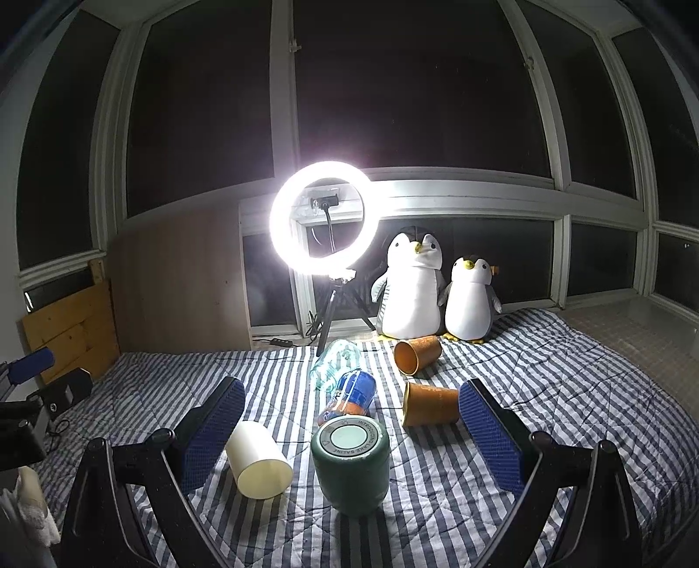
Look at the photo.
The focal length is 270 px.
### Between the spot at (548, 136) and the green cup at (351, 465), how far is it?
Close to 109 centimeters.

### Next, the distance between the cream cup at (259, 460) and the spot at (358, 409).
Around 16 centimeters.

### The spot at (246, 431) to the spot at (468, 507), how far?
Somewhere around 30 centimeters.

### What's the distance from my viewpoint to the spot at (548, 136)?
It's 62 centimeters away.

